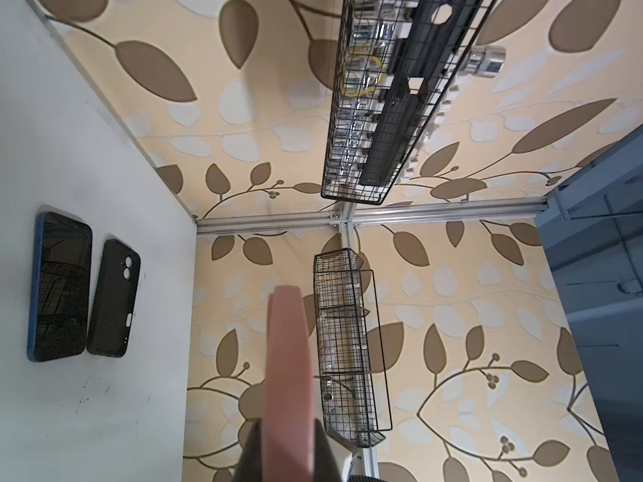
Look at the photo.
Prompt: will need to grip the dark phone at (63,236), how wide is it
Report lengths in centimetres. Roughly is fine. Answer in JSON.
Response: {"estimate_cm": 6}

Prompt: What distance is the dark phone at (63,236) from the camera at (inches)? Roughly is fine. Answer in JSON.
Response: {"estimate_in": 13}

